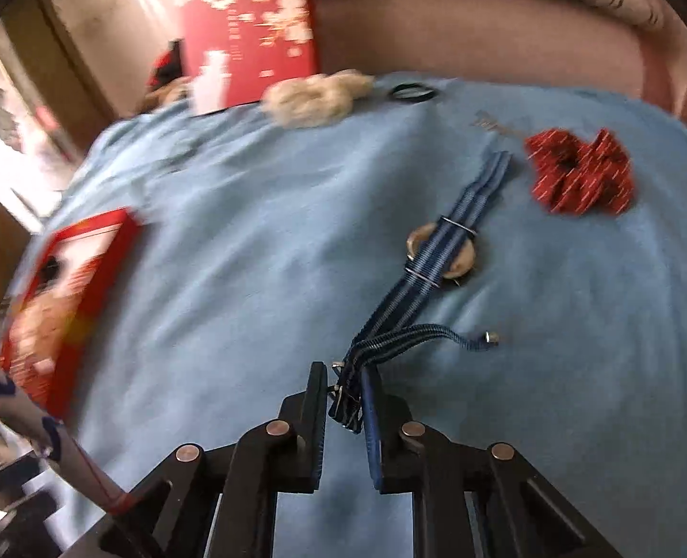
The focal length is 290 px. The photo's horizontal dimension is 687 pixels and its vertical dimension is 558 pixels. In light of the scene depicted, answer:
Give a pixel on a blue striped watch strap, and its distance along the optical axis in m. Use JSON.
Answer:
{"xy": [433, 252], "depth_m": 0.155}

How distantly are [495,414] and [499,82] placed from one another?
1.487 feet

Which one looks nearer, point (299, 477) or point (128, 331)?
point (299, 477)

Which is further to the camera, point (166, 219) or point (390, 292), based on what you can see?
point (166, 219)

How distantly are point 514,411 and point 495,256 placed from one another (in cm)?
8.8

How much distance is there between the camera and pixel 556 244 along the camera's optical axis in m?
0.149

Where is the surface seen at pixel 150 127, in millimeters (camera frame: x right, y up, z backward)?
(-398, 325, -454)

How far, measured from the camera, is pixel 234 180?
0.238 metres

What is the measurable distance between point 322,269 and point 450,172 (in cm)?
12.0

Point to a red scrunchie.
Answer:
(581,170)

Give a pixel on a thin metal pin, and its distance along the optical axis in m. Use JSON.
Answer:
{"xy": [497, 125], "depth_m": 0.226}

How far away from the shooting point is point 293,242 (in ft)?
0.616

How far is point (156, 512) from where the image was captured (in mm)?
42

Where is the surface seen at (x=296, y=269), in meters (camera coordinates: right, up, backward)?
(-0.028, 0.006, -0.175)

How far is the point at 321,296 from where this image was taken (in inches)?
6.37

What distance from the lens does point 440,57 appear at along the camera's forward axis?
1.085ft

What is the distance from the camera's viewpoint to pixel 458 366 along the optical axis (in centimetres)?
12.7

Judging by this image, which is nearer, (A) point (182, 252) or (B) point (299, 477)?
(B) point (299, 477)

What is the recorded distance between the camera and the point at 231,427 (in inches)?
5.16

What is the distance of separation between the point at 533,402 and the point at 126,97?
1401 millimetres
